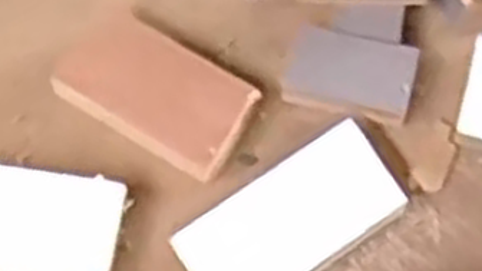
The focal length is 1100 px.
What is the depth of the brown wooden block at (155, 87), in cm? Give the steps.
Edges: (71, 47), (238, 144)
Real span ≈ 8.5 cm
Span in the image = √((238 - 71)² + (144 - 47)²) = 193 px
Depth = focal length · real span / span in the image = 1100 · 8.5 / 193 = 48.4 cm
